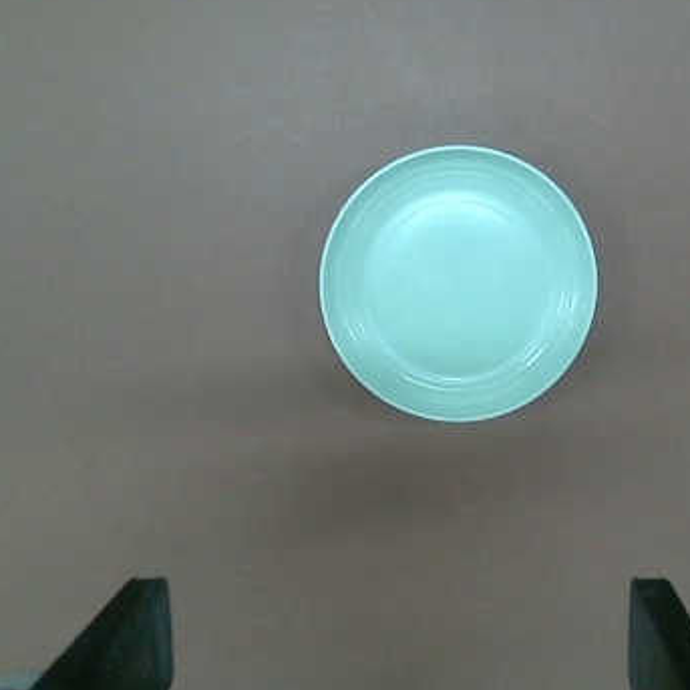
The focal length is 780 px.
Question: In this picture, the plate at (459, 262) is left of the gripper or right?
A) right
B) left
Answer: A

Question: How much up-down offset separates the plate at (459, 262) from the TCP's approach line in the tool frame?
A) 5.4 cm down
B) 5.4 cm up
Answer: B

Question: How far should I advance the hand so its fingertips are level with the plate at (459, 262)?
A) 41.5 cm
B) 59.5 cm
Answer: A

